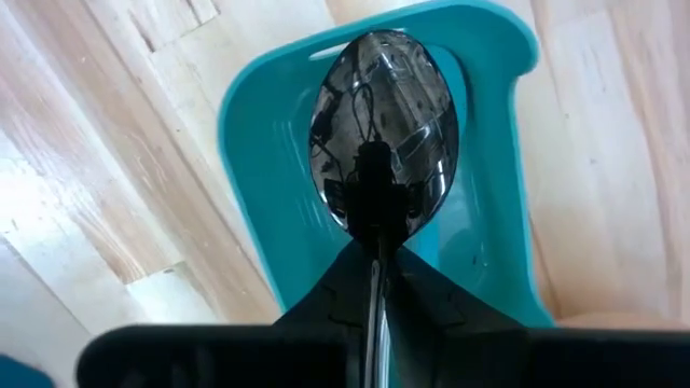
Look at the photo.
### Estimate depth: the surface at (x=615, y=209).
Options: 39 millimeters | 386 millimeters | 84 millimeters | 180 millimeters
180 millimeters

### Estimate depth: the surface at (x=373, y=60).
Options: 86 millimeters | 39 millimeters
86 millimeters

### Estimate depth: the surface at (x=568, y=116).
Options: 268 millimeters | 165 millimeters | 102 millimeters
165 millimeters

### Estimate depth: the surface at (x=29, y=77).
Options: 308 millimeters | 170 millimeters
170 millimeters

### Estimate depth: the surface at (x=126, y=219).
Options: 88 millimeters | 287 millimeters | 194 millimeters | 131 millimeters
194 millimeters

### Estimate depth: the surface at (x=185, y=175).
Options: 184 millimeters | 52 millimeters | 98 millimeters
184 millimeters

